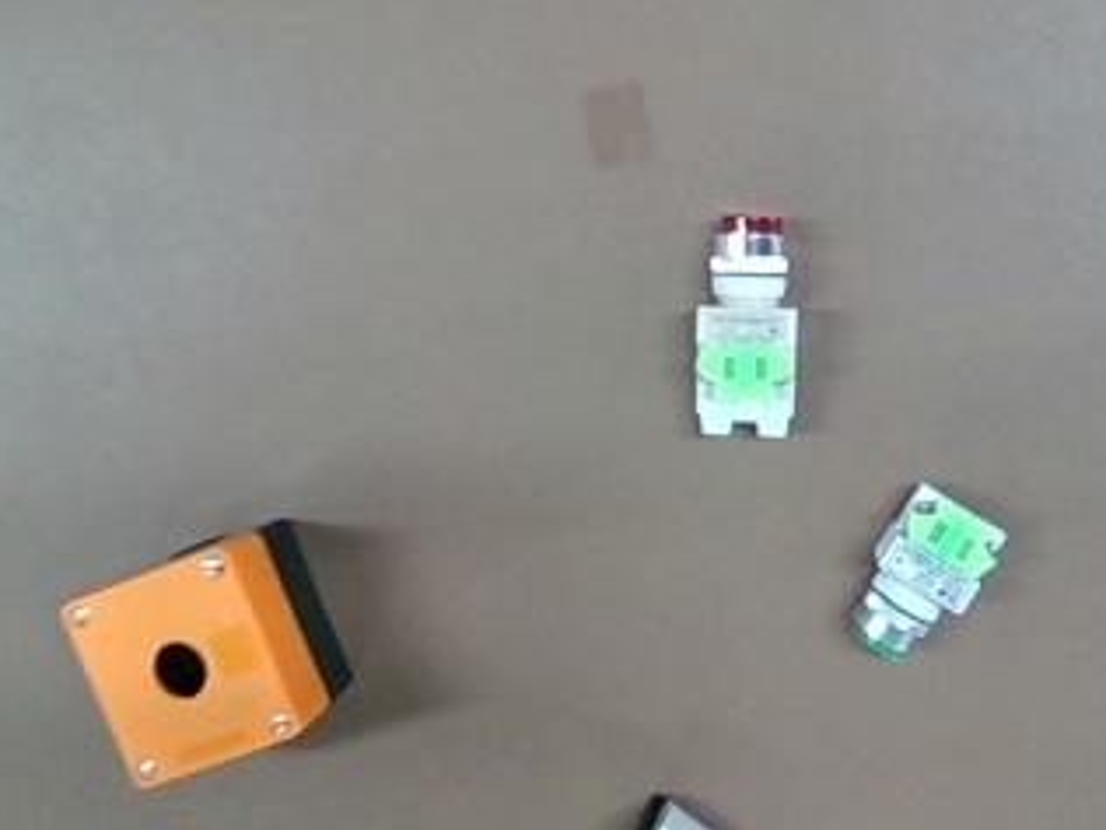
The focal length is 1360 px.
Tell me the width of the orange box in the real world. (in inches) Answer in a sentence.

The estimated width of the orange box is 3.5 inches.

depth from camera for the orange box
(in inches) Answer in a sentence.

In this image, the depth of the orange box is roughly 19.8 inches.

